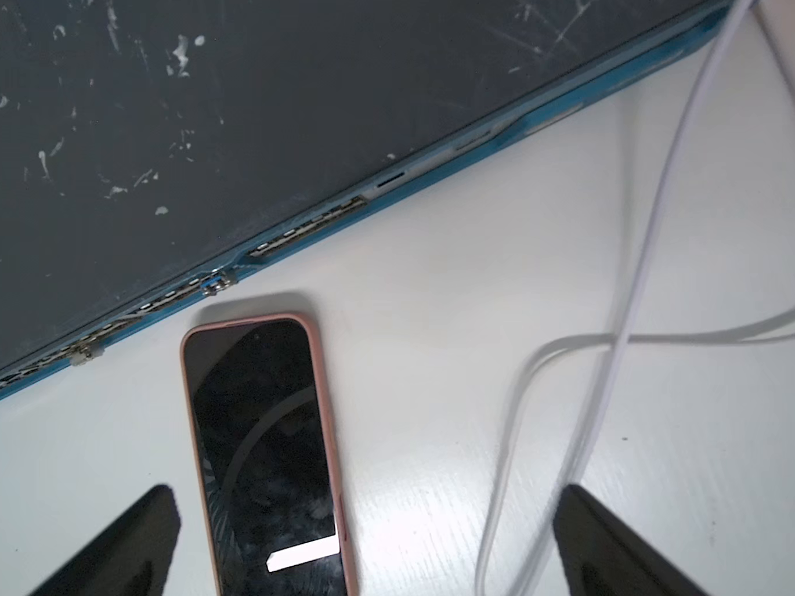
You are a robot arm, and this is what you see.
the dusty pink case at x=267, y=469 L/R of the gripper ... left
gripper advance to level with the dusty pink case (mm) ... 76
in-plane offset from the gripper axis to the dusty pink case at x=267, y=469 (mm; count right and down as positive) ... -50, 81
